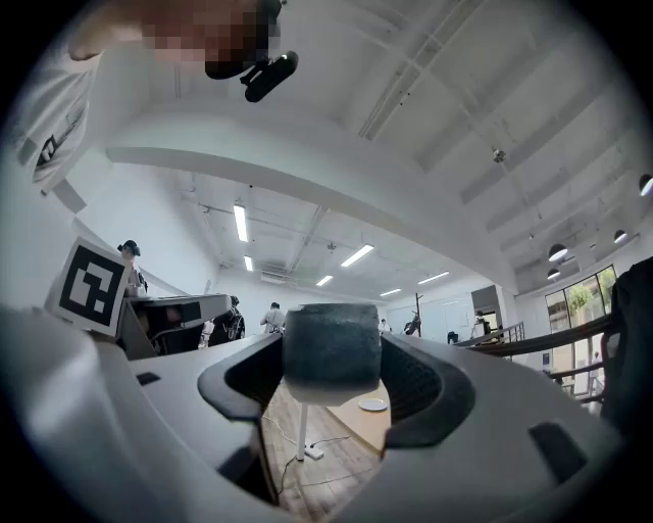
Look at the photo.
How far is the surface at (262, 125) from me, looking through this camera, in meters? 1.167
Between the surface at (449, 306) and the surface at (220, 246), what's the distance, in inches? 340.7
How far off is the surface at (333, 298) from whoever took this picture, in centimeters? 739.7
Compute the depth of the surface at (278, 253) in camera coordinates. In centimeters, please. 510.6
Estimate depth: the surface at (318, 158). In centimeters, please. 125.8
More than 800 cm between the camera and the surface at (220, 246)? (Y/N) N.
